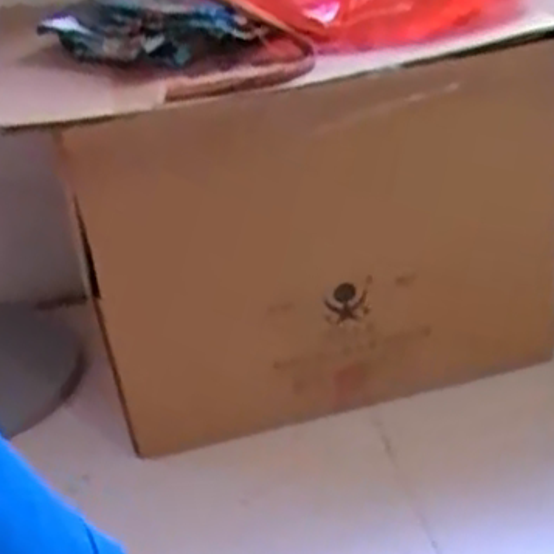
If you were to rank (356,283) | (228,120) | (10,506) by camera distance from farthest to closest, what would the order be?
(356,283) > (228,120) > (10,506)

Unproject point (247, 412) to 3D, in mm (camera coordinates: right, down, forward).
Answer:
(-49, 225, 1646)

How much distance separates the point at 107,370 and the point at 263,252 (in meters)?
0.303

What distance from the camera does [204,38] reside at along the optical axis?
4.561 feet

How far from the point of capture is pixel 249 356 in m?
1.582

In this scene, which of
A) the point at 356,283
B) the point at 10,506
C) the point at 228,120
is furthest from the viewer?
the point at 356,283

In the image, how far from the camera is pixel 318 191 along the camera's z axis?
1.405m

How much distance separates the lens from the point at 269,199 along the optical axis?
1.397m

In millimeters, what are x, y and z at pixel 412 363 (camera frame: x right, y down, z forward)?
(224, 144, 1626)

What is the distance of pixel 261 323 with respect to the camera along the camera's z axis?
154.4cm

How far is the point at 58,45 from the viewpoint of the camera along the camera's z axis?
147.9cm

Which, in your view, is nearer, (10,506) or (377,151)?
(10,506)

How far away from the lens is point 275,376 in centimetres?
161.3

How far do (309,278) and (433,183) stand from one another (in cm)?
23.1

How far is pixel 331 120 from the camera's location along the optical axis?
4.486 ft

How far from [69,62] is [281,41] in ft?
1.006

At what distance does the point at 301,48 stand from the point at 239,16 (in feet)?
0.320

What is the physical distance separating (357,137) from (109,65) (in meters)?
0.357

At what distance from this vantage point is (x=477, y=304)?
1.612 m

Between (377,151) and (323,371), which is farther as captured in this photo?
(323,371)

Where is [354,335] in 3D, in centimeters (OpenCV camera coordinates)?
(12.2, 9.3, 155.4)

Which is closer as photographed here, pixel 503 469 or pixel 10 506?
pixel 10 506

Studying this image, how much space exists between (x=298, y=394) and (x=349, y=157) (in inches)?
17.18
